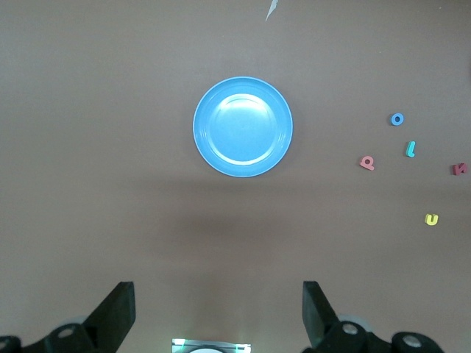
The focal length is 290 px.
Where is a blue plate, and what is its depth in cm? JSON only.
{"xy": [243, 121], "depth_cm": 57.9}
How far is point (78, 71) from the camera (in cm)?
56.2
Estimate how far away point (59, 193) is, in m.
0.613
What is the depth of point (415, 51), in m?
0.559
